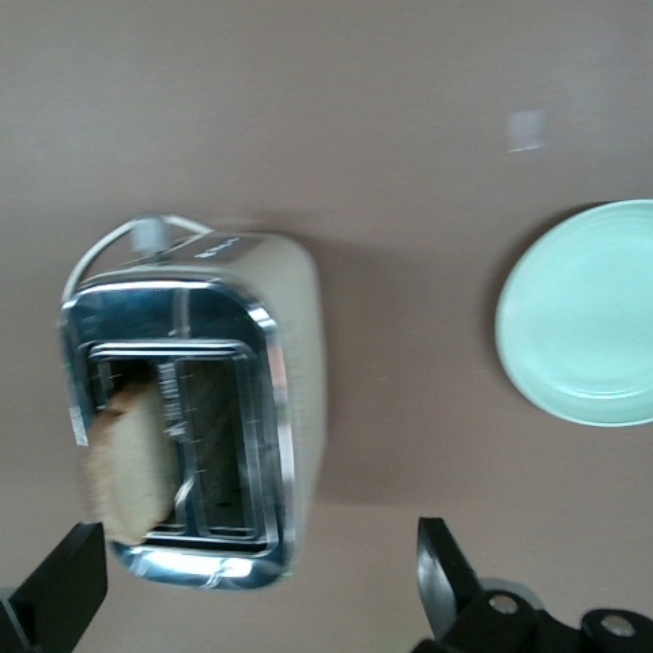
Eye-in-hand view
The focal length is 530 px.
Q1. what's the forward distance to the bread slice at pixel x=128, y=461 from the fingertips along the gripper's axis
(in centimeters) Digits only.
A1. 17.7

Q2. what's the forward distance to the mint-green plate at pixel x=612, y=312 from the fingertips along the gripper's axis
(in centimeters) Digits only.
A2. 29.4

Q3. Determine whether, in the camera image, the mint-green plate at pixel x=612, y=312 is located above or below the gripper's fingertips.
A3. Above

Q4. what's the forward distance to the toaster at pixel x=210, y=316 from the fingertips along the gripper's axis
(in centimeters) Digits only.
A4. 16.3

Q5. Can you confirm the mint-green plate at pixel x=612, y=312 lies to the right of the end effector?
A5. Yep

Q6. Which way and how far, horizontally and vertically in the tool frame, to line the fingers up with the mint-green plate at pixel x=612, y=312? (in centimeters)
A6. right 28.1, then up 5.4

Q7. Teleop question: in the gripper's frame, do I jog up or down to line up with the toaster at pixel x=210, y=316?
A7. up

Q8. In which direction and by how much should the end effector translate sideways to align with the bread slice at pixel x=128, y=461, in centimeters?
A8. left 10.1

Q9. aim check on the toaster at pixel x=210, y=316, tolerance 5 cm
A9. Nope

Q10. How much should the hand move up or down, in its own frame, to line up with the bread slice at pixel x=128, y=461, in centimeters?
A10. down 3.8

